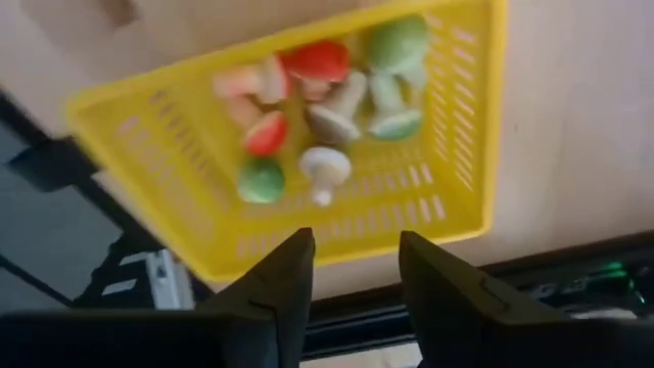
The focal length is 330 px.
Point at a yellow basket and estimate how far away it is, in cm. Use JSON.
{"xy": [297, 153], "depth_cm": 19.3}
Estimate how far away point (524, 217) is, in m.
0.236
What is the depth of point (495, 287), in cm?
6.8
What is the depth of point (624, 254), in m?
0.244
